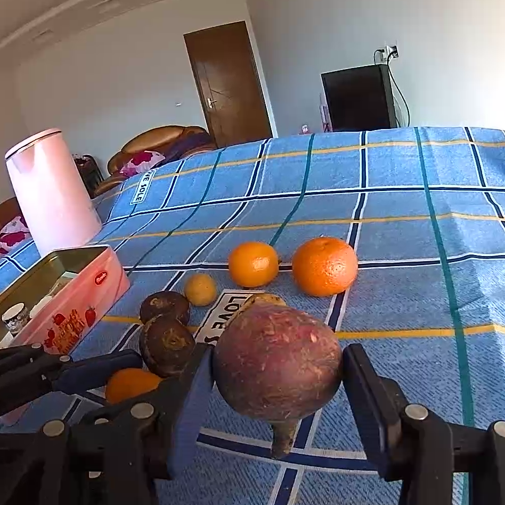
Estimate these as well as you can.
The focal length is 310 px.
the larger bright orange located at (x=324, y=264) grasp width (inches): 2
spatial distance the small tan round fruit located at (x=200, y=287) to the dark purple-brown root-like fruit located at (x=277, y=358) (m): 0.15
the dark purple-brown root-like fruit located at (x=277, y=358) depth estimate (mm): 99
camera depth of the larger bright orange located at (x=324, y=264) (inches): 8
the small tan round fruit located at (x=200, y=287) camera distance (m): 0.23
